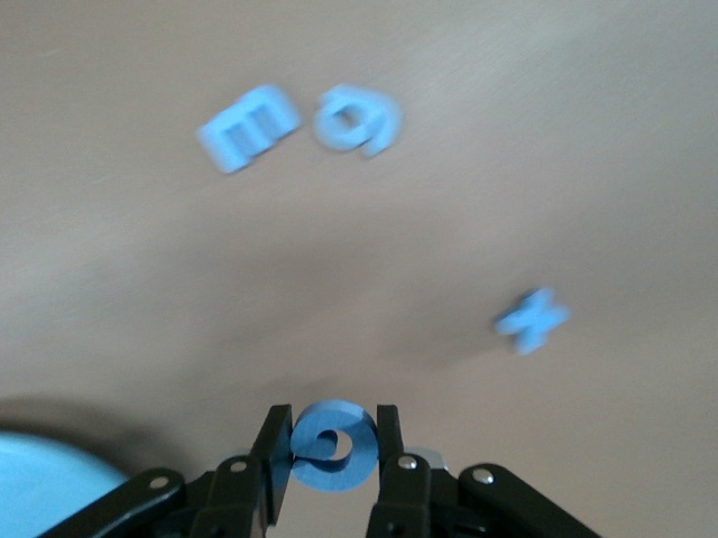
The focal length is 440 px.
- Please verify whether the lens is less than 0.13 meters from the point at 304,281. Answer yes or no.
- no
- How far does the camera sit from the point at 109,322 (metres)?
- 0.217 meters
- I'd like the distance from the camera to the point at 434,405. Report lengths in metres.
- 0.231 meters
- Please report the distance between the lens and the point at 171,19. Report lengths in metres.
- 0.190 meters
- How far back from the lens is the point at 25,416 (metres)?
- 0.226 meters
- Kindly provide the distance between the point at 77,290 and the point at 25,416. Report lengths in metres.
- 0.077 meters
